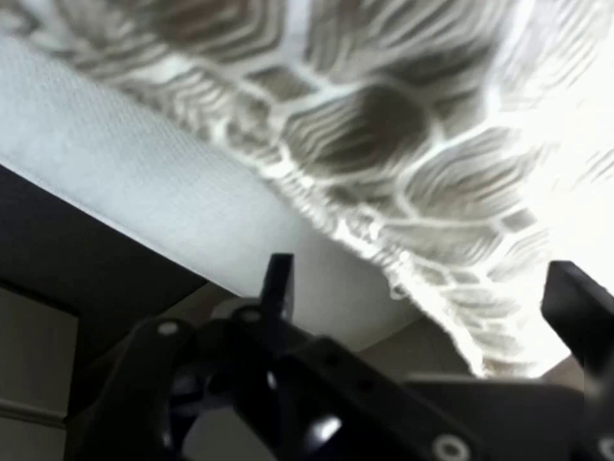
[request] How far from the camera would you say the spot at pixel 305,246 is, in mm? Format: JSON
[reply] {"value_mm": 555}
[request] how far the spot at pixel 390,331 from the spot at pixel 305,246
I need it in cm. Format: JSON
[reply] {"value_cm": 26.8}
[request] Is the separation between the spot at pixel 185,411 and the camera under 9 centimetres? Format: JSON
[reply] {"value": false}
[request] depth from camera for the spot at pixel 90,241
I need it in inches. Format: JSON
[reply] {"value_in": 45.8}
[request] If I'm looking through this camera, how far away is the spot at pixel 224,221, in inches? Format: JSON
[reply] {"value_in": 19.7}
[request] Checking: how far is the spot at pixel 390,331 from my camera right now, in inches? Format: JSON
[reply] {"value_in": 29.1}
